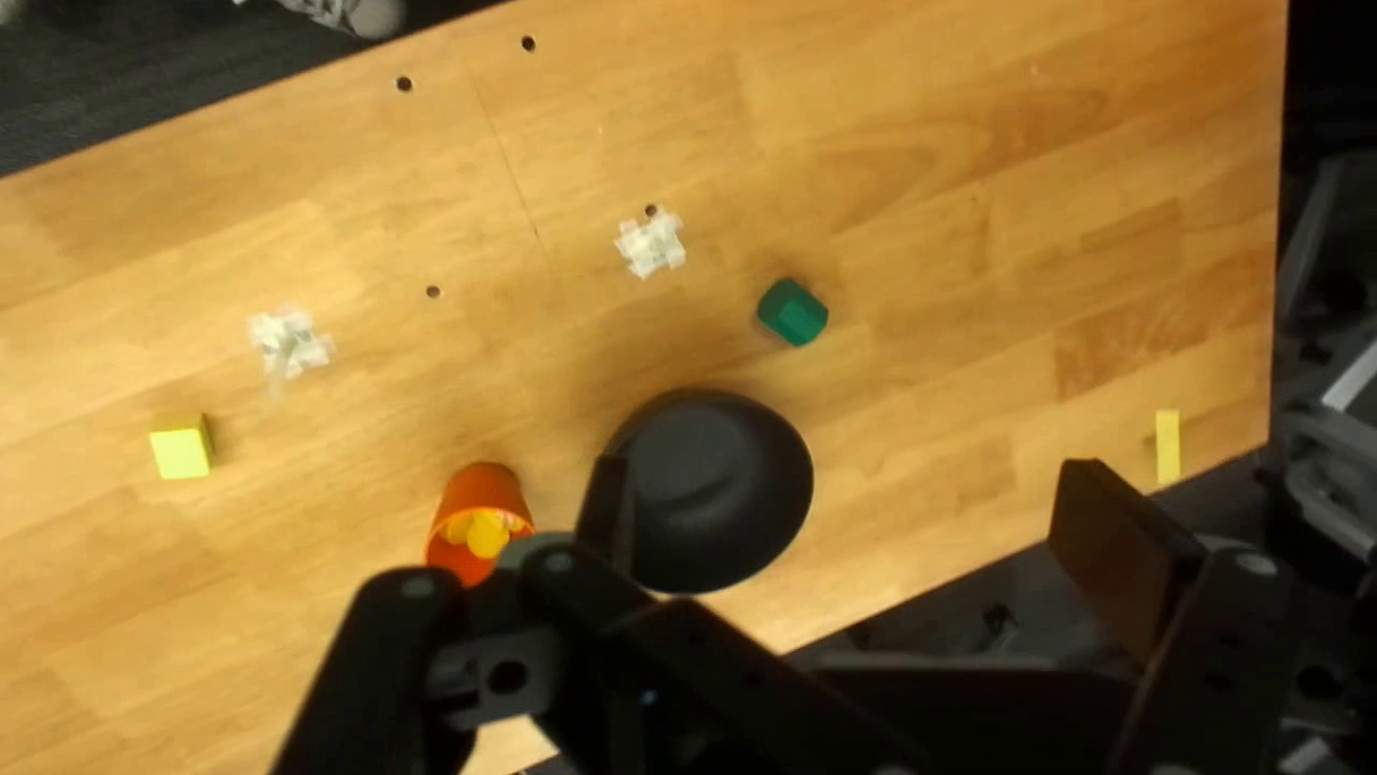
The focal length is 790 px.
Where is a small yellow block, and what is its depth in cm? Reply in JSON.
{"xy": [179, 437], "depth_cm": 51.1}
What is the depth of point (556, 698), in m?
0.116
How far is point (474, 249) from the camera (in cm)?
53.3
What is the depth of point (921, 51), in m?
0.555
